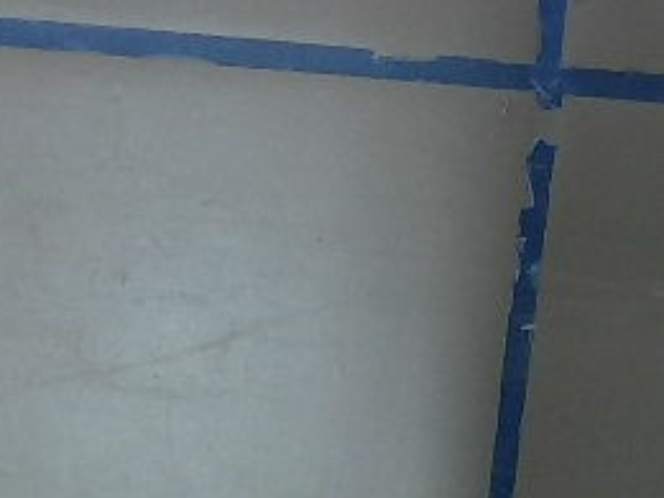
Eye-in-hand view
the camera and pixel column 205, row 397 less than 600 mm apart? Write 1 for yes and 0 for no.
1

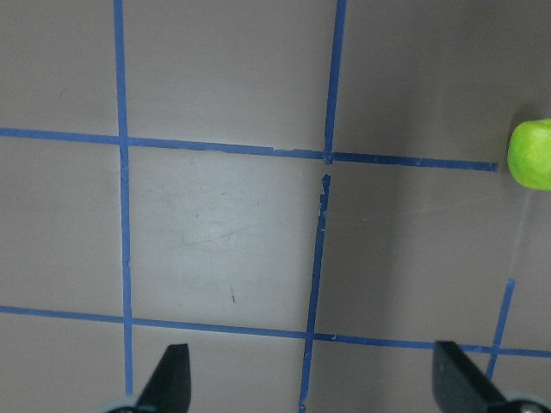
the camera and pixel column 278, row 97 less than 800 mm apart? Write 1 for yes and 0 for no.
1

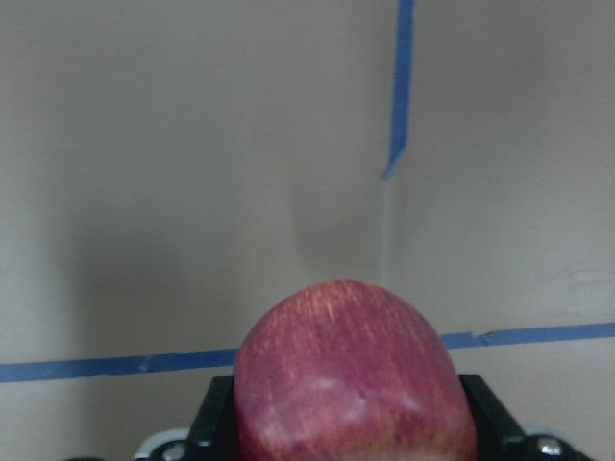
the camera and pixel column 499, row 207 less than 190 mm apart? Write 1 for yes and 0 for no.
0

